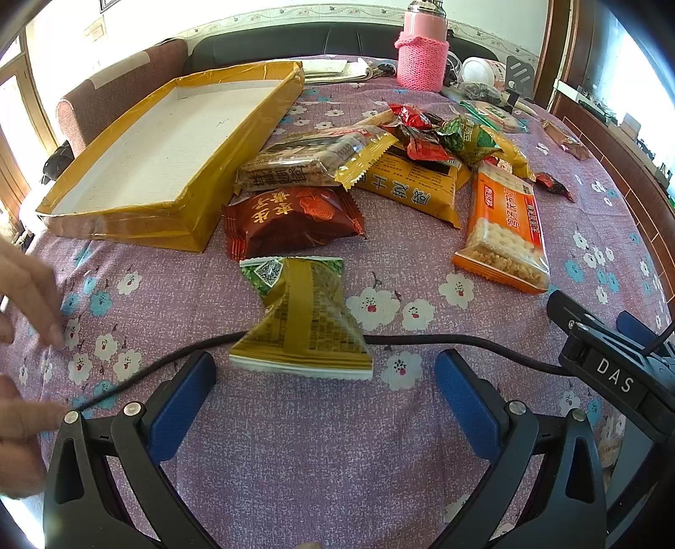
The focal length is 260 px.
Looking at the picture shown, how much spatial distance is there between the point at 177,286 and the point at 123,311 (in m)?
0.044

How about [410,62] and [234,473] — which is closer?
[234,473]

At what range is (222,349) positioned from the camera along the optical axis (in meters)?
0.122

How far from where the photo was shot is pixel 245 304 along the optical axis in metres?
0.136

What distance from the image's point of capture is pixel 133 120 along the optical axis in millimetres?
241

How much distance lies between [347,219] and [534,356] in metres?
0.141

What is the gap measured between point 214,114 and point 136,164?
0.116m

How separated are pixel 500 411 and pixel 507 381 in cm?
6.7

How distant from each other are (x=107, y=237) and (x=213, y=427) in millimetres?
166

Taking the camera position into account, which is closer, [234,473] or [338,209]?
[234,473]

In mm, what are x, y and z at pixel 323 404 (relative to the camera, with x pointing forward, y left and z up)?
(109, 0, -58)

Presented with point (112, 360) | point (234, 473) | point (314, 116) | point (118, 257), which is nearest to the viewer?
point (234, 473)

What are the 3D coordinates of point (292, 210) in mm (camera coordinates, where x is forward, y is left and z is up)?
(131, 16, 34)

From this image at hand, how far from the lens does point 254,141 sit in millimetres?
189

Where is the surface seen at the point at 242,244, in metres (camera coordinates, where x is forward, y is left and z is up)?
(0.137, 0.045, 0.018)

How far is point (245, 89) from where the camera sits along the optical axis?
0.302 metres

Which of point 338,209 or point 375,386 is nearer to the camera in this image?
point 375,386

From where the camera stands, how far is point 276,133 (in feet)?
0.765

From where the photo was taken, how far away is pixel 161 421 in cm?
6.1

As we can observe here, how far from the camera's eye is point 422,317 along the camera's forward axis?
13.1 cm

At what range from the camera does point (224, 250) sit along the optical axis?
0.155 metres

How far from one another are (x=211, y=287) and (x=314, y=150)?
0.104 metres

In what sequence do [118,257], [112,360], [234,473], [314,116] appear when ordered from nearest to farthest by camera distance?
1. [234,473]
2. [112,360]
3. [118,257]
4. [314,116]
